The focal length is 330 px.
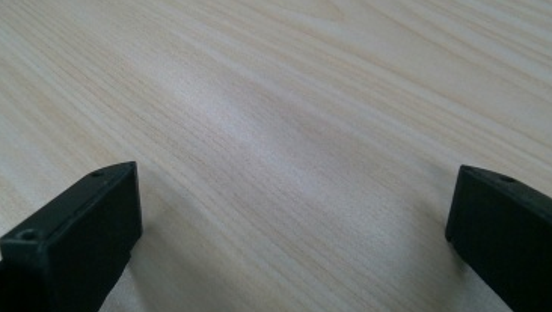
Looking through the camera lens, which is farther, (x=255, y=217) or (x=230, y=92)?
(x=230, y=92)

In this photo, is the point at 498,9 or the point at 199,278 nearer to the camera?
the point at 199,278

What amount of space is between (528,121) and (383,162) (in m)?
0.057

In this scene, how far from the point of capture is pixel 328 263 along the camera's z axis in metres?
0.096

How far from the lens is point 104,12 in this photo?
13.7cm

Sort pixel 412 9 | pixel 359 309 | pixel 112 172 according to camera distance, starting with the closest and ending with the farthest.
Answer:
pixel 112 172
pixel 359 309
pixel 412 9

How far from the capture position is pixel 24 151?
0.107m

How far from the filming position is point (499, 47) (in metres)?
0.136

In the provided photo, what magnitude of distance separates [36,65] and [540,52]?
0.201 metres

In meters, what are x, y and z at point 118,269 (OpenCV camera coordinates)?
(-0.035, 0.025, 0.071)

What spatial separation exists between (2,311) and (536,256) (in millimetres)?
90

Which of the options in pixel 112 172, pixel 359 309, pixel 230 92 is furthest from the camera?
pixel 230 92

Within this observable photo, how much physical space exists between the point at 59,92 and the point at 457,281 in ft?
0.483

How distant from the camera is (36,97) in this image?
117mm

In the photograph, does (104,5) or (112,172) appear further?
(104,5)

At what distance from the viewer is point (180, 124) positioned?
0.114 metres

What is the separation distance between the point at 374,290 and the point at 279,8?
11.6cm

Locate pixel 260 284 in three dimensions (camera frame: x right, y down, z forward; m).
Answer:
(-0.005, 0.036, 0.093)

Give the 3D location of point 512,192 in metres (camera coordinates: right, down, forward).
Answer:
(0.048, 0.007, 0.069)

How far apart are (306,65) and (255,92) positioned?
0.94 inches

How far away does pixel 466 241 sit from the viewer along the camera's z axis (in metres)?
0.082

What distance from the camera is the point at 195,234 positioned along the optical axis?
0.098 m

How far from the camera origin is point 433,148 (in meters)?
0.114
